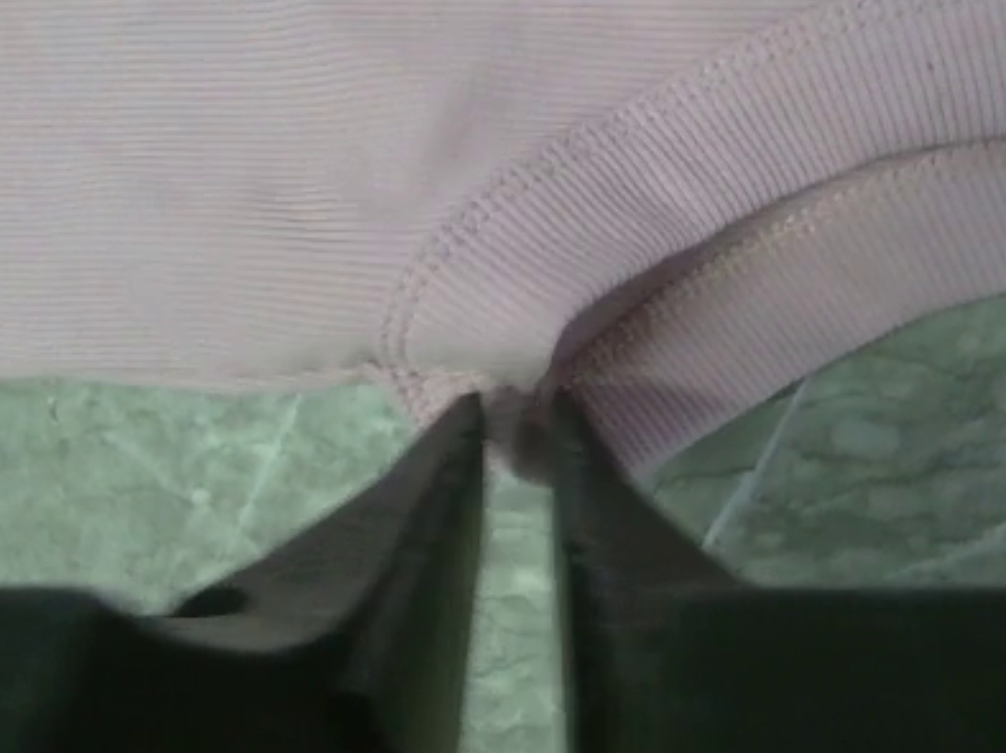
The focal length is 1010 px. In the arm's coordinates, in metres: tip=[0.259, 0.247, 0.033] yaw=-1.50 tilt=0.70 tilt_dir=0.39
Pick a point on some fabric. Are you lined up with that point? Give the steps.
Fabric: pixel (647, 47)
Spot straight below the gripper: (536, 400)
Offset right in the image: about 0.015 m
Offset up in the image: about 0.054 m
Image right, in the arm's axes = (cos(yaw), sin(yaw)) = (cos(-1.50), sin(-1.50)) = (0.071, -0.997)
Image up, in the arm's axes = (-sin(yaw), cos(yaw)) = (0.997, 0.071)
Move = offset right * image right + offset up * image up = 0.015 * (0.071, -0.997) + 0.054 * (0.997, 0.071) = (0.055, -0.011) m
Goal = tip + move = (0.259, 0.247) + (0.055, -0.011) = (0.314, 0.236) m
Distance to move = sqrt(0.055^2 + (-0.011)^2) = 0.056 m
Lined up (within 0.02 m)? 0.056 >= 0.02, so no
